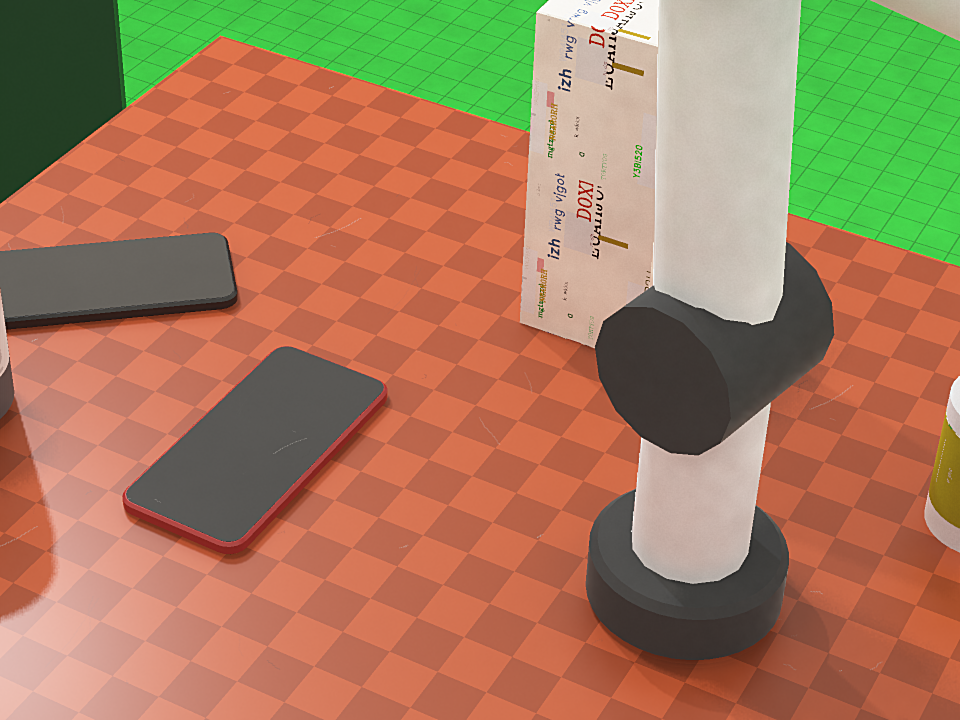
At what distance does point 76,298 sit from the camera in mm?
1209

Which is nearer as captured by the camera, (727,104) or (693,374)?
(727,104)

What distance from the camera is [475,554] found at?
106.6cm

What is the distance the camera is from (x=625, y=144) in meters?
1.111

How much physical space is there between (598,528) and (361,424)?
6.58 inches

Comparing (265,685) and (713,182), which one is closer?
(713,182)

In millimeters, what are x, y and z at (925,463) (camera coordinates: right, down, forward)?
(238, 55, 1132)

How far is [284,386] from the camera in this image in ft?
3.782

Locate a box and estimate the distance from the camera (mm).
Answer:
(590, 164), 1129 mm

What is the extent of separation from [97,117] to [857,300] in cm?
122.4

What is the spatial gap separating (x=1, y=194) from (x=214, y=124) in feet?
3.420

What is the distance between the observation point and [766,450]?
3.726ft

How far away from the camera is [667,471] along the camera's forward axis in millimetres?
969

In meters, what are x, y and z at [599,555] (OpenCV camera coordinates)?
(0.058, 0.094, 1.018)

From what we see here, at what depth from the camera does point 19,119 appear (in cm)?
228.6

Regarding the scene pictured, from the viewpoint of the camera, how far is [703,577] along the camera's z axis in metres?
1.003

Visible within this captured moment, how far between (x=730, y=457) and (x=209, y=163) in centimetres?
50.4

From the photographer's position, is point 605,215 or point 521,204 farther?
point 521,204
